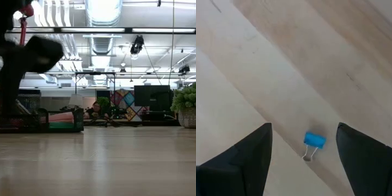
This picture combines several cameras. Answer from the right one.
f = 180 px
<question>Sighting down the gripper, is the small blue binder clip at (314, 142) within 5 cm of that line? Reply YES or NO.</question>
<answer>YES.</answer>
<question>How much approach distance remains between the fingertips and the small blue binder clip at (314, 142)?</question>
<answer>Approx. 2.0 cm.</answer>
